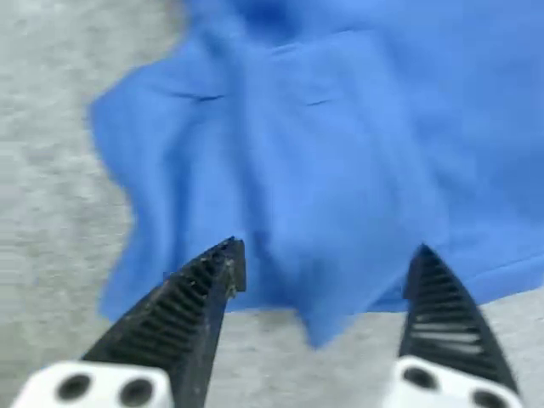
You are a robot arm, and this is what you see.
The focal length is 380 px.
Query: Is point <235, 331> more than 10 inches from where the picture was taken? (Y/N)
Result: N.
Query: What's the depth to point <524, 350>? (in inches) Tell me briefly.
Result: Somewhere near 10.3 inches.
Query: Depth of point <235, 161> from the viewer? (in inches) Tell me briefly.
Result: Close to 6.4 inches.
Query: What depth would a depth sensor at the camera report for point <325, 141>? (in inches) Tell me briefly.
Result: Roughly 6.5 inches.
